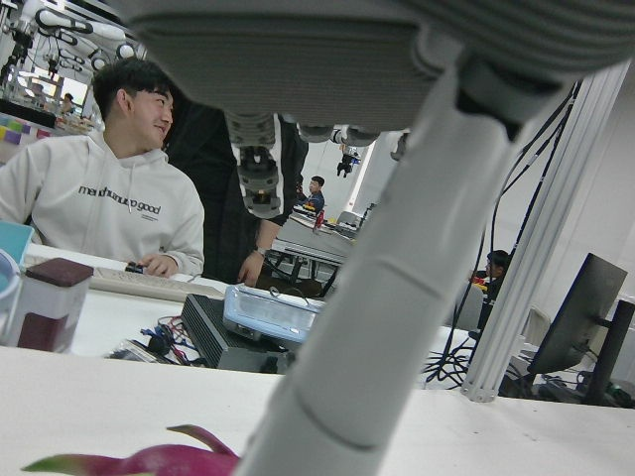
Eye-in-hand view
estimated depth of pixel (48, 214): 4 ft
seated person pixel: (109, 188)
